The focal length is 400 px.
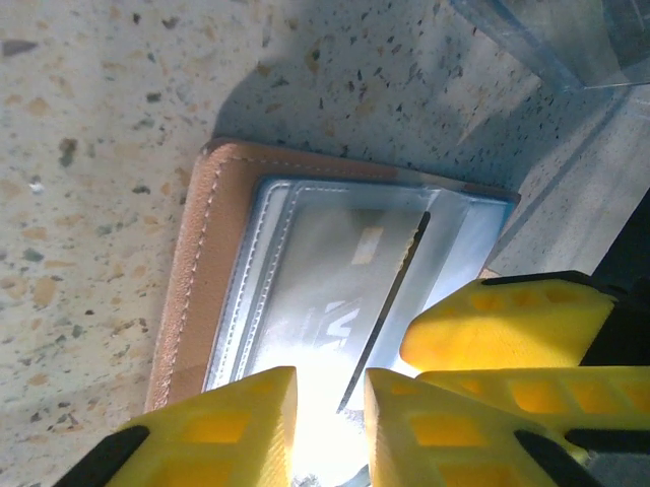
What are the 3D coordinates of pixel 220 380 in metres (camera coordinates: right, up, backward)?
(-0.026, -0.034, -0.098)

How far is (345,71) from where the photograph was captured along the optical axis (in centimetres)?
8.5

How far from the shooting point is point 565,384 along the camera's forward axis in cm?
9.3

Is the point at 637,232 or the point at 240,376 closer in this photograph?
the point at 240,376

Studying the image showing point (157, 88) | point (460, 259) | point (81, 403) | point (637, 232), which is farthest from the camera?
point (637, 232)

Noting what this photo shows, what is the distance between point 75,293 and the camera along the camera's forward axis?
0.070m

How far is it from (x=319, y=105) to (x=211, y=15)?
2.9 centimetres

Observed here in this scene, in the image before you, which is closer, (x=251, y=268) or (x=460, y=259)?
(x=251, y=268)

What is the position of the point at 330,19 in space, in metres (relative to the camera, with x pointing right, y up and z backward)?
(0.001, 0.043, -0.076)

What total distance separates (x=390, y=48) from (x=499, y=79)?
58 mm

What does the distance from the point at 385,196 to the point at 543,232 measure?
20.9 centimetres

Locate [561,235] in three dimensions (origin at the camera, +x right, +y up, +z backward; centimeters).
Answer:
(18.4, 0.6, -30.5)

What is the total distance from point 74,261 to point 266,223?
35 millimetres

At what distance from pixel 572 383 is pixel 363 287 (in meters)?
0.058

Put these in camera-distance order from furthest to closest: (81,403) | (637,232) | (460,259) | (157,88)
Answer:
(637,232) → (460,259) → (81,403) → (157,88)

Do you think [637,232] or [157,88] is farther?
[637,232]

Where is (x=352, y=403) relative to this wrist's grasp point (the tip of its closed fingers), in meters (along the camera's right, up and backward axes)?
(0.011, -0.033, -0.073)

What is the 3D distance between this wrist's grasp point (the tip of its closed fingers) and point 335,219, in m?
0.040

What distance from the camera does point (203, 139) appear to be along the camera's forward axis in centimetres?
7.2

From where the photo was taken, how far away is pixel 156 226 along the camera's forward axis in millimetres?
74

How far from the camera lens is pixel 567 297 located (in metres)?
0.127

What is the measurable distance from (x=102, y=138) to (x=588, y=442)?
0.343 feet

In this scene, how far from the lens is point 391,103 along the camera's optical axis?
10.0 cm

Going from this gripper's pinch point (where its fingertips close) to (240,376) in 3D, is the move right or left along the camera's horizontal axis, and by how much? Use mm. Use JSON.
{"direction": "left", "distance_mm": 23}

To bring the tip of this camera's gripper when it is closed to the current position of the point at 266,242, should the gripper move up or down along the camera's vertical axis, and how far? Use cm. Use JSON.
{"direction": "up", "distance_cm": 3.4}

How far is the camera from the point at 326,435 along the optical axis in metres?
0.176

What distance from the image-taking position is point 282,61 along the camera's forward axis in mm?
74
